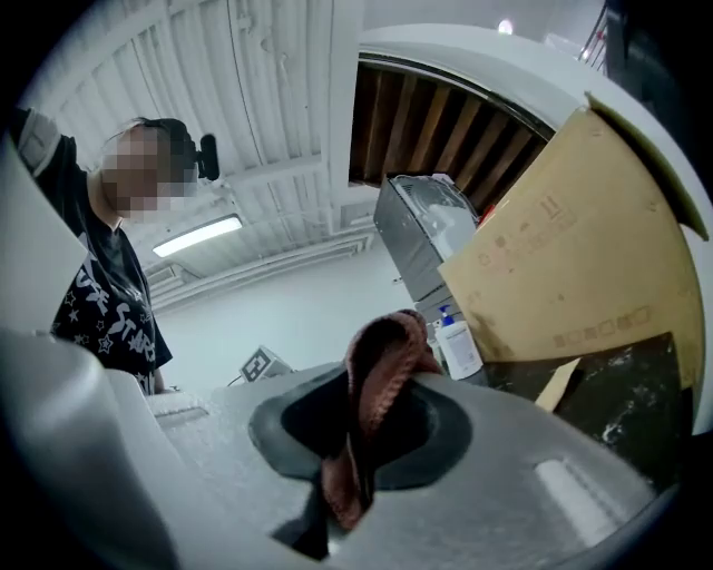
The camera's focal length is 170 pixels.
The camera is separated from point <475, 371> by 36 centimeters.
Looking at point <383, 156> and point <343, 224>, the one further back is point <343, 224>.
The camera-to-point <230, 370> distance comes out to 208 centimeters.
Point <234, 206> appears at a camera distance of 169 centimeters.
